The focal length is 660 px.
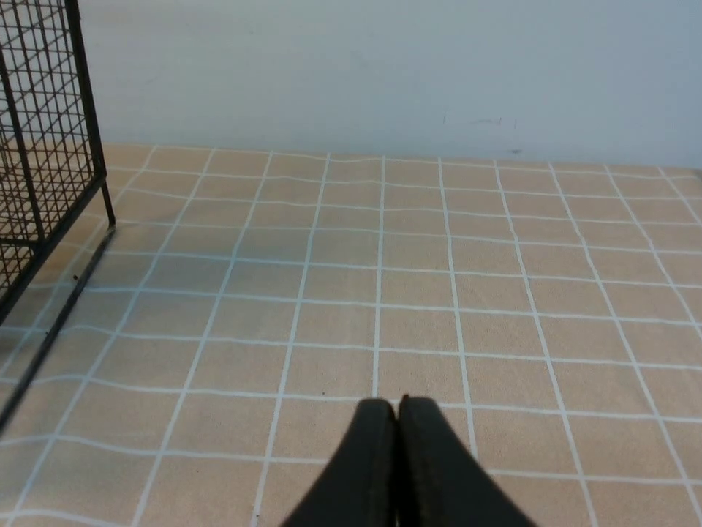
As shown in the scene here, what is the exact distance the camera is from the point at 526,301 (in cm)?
40.3

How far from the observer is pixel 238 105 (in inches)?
22.82

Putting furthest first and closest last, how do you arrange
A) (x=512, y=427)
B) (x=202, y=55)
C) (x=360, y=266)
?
(x=202, y=55), (x=360, y=266), (x=512, y=427)

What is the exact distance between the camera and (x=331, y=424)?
1.054 ft

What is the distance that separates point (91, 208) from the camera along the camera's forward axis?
0.501m

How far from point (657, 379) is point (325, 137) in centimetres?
35.4

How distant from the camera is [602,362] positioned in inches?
14.01

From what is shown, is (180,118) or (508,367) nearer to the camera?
(508,367)

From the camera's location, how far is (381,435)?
0.314ft

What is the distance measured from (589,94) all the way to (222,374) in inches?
15.46

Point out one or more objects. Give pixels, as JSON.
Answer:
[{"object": "rack", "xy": [3, 146]}]

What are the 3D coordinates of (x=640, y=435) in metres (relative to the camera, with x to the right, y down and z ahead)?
(0.139, 0.082, 0.313)

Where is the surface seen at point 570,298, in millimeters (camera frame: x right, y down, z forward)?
(135, 22, 404)

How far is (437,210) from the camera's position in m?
0.500

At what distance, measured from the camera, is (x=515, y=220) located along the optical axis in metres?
0.487

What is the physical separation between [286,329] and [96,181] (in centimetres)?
16.9

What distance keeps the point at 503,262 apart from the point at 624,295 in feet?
0.255

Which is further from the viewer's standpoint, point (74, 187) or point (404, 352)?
point (74, 187)
